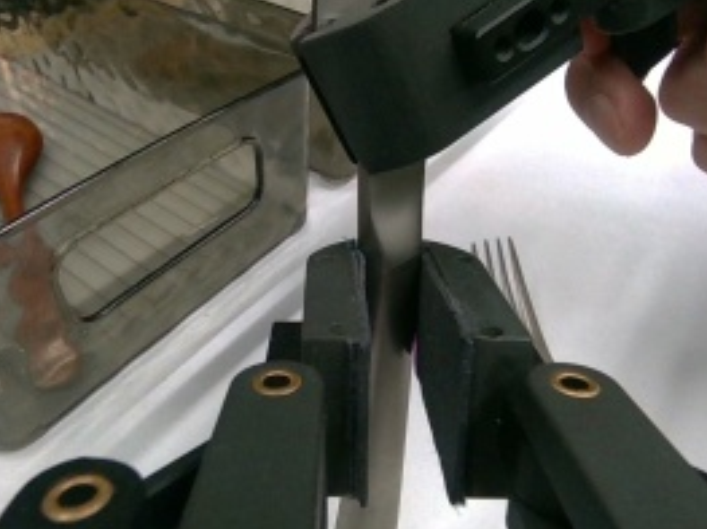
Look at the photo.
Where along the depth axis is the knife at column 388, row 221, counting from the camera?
About 9.7 centimetres
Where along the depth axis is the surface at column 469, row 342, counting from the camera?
About 7.6 centimetres
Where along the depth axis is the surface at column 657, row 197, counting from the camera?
About 29.7 centimetres
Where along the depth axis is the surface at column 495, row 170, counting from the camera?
About 30.4 centimetres
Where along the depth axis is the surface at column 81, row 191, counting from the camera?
About 15.1 centimetres
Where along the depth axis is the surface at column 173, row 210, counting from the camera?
About 25.9 centimetres
